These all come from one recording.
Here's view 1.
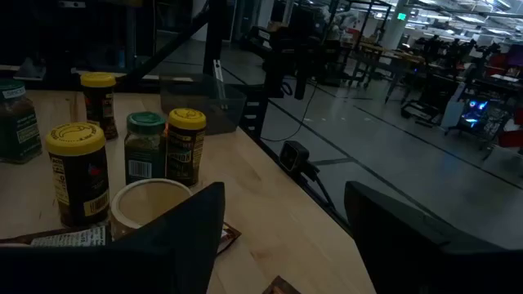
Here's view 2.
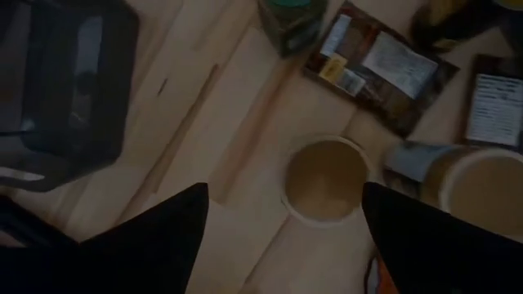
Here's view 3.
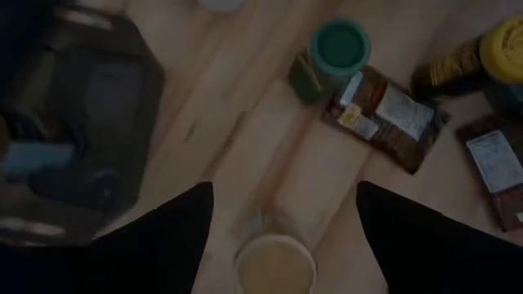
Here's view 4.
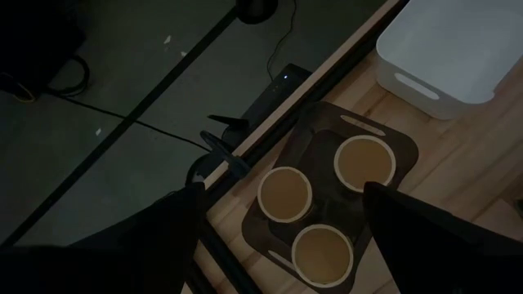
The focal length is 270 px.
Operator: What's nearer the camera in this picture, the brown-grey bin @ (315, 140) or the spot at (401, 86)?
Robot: the spot at (401, 86)
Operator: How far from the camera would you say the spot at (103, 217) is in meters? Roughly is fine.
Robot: 1.5 m
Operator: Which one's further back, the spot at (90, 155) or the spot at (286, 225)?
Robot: the spot at (90, 155)
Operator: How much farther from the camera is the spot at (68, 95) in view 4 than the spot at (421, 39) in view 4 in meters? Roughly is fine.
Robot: 1.4 m
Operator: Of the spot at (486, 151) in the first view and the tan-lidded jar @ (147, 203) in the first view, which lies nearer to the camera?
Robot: the tan-lidded jar @ (147, 203) in the first view
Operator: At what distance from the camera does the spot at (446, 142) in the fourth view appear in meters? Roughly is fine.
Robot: 0.3 m
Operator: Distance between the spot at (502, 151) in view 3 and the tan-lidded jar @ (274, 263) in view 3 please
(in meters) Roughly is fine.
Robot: 0.3 m
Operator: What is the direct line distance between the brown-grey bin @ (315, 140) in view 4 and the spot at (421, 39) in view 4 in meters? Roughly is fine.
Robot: 0.2 m
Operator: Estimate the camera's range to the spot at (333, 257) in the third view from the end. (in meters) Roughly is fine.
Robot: 0.3 m
